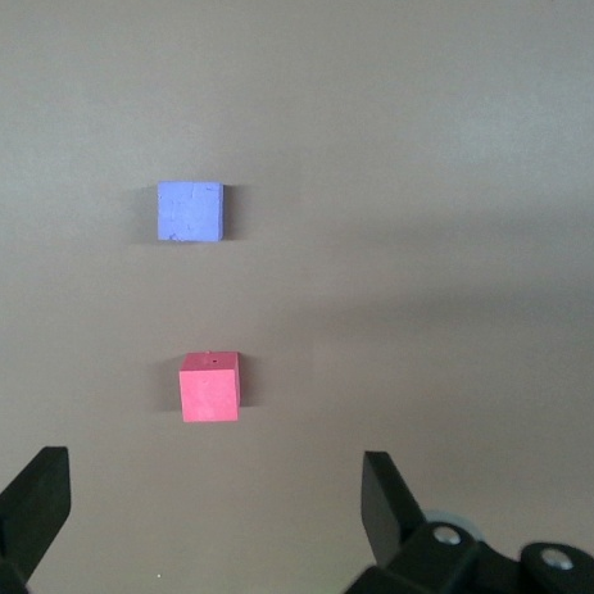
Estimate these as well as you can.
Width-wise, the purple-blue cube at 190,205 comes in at 0.064 m.
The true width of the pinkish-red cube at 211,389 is 0.063 m.
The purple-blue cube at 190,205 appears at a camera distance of 0.496 m.
